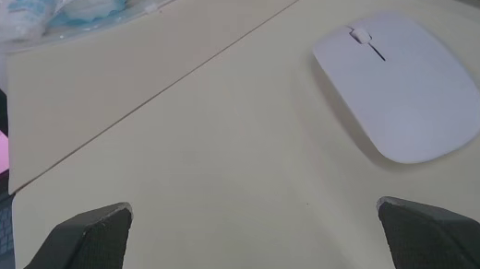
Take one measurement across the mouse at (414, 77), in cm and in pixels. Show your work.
Real size ≈ 6.1 cm
Endpoints: (355, 117), (452, 52)
Size in pixels = √((452 − 355)² + (117 − 52)²) = 117 px
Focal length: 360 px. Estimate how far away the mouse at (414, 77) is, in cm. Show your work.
Distance from the camera = focal length × real size ÷ size in pixels = 360 × 6.1 ÷ 117 = 18.8 cm
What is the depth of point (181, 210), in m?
0.23
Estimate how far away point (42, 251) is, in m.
0.07
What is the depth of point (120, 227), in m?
0.09
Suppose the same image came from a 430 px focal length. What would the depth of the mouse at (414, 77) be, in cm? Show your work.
Distance from the camera = focal length × real size ÷ size in pixels = 430 × 6.1 ÷ 117 = 22.4 cm
